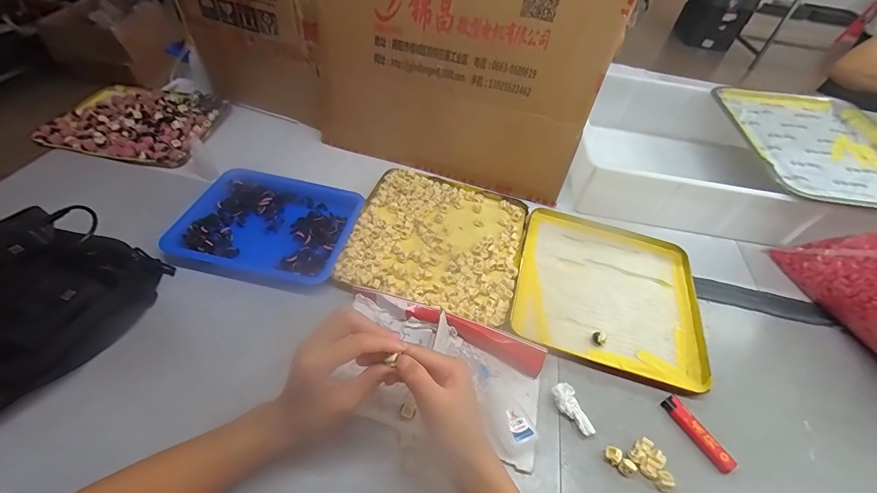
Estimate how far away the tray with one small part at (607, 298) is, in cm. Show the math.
Edge pixels: (514, 292), (706, 345)
Actual size ~ 28.2 cm
Apparent size = sqrt((706 - 514)**2 + (345 - 292)**2) = 199 px
Focal length ~ 370 px
Distance from the camera = focal length * actual size / apparent size = 370 * 28.2 / 199 = 52.4 cm
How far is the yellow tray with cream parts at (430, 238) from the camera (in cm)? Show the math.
Edge pixels: (354, 225), (518, 274)
Actual size ~ 24.5 cm
Apparent size = sqrt((518 - 354)**2 + (274 - 225)**2) = 171 px
Distance from the camera = focal length * actual size / apparent size = 370 * 24.5 / 171 = 53.0 cm
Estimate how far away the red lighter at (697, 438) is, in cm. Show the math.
Edge pixels: (666, 398), (732, 470)
Actual size ~ 10.5 cm
Apparent size = sqrt((732 - 666)**2 + (470 - 398)**2) = 98 px
Distance from the camera = focal length * actual size / apparent size = 370 * 10.5 / 98 = 39.6 cm
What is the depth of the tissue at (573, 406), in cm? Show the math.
Edge pixels: (559, 383), (587, 436)
Actual size ~ 6.5 cm
Apparent size = sqrt((587 - 559)**2 + (436 - 383)**2) = 60 px
Distance from the camera = focal length * actual size / apparent size = 370 * 6.5 / 60 = 40.1 cm
